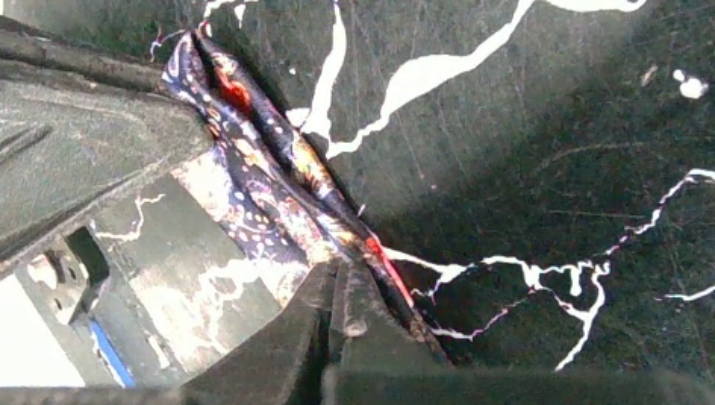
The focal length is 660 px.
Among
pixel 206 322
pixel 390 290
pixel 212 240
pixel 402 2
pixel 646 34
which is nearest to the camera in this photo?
pixel 646 34

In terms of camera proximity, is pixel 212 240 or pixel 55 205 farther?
pixel 212 240

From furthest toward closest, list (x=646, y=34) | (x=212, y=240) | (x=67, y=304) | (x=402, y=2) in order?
(x=67, y=304) → (x=212, y=240) → (x=402, y=2) → (x=646, y=34)

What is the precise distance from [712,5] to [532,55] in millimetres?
27

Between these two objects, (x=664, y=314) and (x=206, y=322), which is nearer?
(x=664, y=314)

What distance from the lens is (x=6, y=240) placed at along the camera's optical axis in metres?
0.154

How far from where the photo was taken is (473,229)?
12.5cm

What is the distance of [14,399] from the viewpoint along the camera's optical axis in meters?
0.033

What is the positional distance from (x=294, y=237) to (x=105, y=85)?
5.5cm

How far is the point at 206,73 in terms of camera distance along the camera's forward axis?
15.5cm

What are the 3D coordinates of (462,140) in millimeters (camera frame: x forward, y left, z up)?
(119, -19, 11)

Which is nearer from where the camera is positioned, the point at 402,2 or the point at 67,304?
the point at 402,2

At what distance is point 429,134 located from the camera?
12.3 centimetres

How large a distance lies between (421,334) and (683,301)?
0.059 m

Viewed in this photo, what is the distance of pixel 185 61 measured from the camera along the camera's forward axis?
15.3 cm

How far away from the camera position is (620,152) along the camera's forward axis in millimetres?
99

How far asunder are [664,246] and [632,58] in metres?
0.030

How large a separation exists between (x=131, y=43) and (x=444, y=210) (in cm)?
10.7

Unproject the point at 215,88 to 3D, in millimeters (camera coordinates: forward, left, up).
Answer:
(155, 33, 27)

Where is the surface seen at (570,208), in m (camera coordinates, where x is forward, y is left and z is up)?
(0.109, -0.036, -0.001)

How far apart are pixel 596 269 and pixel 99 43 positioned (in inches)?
6.11

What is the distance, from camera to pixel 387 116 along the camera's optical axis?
0.129 m

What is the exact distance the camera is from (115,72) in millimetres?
155
